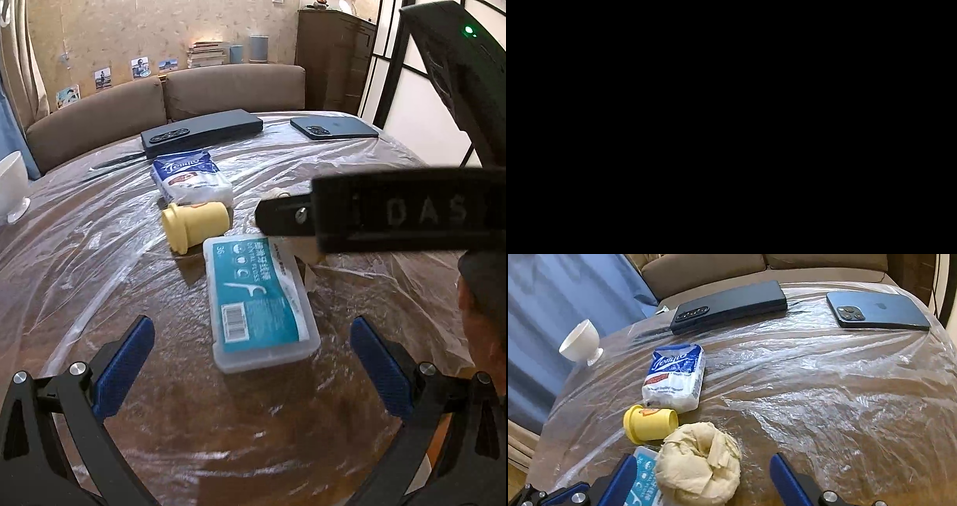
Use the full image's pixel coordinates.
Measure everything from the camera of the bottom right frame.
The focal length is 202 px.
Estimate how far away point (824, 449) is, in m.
0.116
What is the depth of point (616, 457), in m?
0.186
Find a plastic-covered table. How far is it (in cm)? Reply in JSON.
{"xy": [829, 414], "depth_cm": 12.6}
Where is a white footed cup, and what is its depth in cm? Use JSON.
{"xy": [581, 344], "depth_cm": 28.5}
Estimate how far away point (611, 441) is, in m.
0.201
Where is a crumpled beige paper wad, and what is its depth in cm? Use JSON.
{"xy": [699, 468], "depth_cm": 10.5}
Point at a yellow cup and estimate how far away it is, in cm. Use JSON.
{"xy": [649, 428], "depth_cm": 15.7}
